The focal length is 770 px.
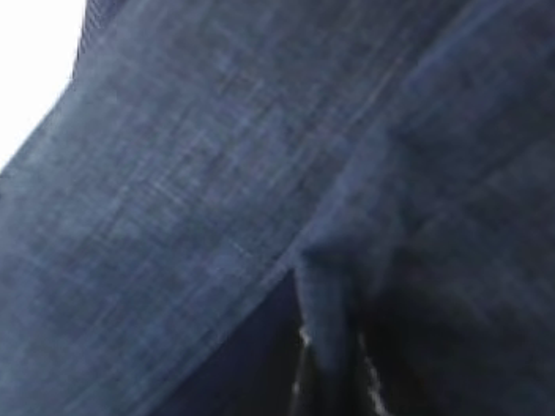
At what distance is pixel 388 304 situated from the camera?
0.136m

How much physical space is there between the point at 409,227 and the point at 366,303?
1.6cm

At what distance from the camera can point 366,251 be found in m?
0.132

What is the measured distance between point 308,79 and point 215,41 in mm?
18

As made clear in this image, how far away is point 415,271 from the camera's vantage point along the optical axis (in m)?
0.133

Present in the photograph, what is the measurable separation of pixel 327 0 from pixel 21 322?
85mm

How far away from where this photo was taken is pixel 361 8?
0.435 ft

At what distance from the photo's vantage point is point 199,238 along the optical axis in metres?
0.145

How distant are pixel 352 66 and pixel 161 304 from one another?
0.187 ft

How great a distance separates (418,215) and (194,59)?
0.160ft

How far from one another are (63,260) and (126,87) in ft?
0.116

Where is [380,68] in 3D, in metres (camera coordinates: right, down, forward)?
(0.018, -0.024, 0.133)

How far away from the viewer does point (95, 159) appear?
0.147 meters

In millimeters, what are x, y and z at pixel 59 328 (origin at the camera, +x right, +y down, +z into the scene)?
(-42, 23, 153)

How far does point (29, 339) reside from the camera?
15.4cm

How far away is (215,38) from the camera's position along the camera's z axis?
138 mm

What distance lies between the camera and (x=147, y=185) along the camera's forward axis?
0.475 feet

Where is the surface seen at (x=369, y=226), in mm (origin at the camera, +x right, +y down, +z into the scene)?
(16, 3, 130)
